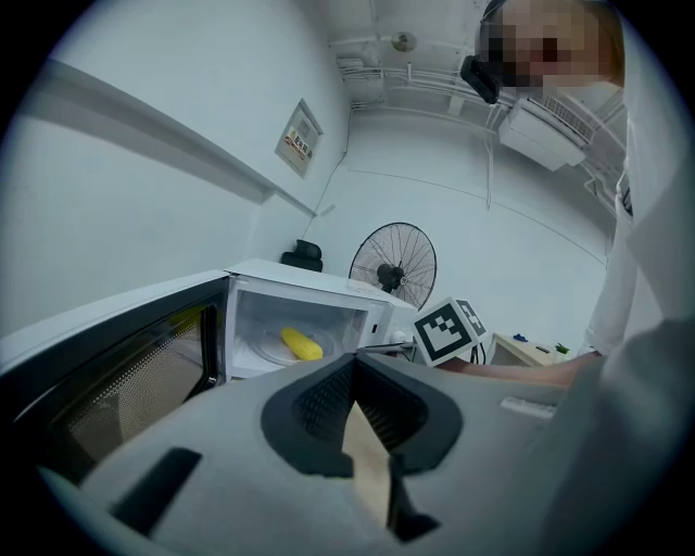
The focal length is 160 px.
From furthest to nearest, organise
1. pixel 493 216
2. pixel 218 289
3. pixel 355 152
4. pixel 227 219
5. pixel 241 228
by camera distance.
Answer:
pixel 355 152, pixel 493 216, pixel 241 228, pixel 227 219, pixel 218 289

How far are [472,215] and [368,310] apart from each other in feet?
5.889

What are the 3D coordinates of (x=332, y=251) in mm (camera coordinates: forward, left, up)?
(1782, 200, 274)

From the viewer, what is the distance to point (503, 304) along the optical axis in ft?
4.544

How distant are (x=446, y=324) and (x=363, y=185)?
1877mm

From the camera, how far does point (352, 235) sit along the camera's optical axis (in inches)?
68.27

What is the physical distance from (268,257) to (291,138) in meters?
1.016

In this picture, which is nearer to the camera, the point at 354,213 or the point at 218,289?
the point at 218,289

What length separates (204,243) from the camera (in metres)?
0.827

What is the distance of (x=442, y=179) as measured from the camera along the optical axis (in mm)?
1505

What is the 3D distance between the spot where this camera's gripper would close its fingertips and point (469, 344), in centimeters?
12.7

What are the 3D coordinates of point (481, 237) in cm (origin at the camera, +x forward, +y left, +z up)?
(143.2, -136.6, 40.9)

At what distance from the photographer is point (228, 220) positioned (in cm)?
94.8

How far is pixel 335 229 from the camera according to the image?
1.777 metres

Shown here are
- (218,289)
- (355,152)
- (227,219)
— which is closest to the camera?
(218,289)

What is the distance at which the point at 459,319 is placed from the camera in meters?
0.163

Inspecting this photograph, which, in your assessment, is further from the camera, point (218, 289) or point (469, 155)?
point (469, 155)

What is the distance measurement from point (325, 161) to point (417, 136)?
1.160 m

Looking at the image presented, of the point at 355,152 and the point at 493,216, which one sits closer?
the point at 493,216

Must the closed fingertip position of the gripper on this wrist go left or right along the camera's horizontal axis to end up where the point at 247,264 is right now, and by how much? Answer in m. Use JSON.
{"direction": "left", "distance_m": 0.265}

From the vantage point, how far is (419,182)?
5.125 ft

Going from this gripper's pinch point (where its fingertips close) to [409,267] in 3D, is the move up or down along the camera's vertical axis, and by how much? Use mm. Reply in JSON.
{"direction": "up", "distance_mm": 116}

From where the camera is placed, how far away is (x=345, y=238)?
1749 mm

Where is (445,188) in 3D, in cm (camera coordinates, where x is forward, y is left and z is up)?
(150.1, -101.8, 94.7)

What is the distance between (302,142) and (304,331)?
1525mm

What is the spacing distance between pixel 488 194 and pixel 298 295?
216.2 cm

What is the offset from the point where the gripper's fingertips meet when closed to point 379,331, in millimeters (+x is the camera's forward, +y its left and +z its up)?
(278, -62, -83)
